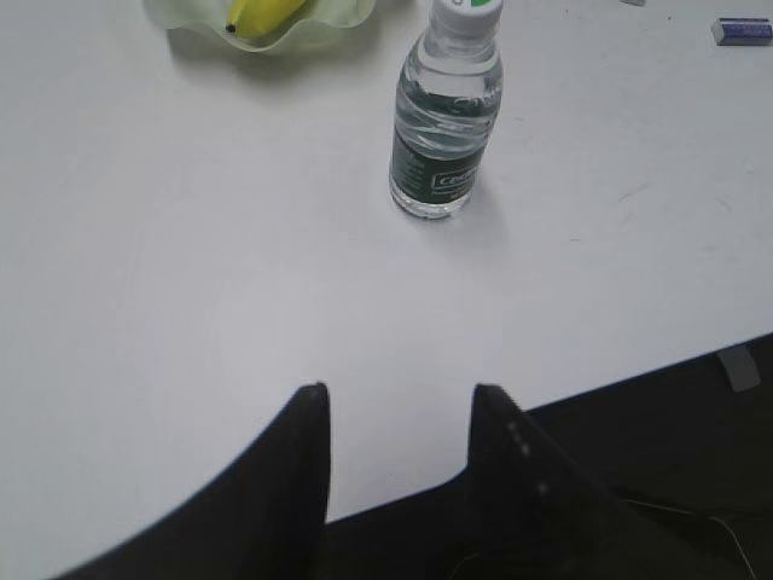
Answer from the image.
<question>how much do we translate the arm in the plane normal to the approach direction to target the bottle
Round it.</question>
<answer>3 centimeters right and 4 centimeters up</answer>
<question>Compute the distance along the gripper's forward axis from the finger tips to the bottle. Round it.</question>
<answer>~22 centimeters</answer>
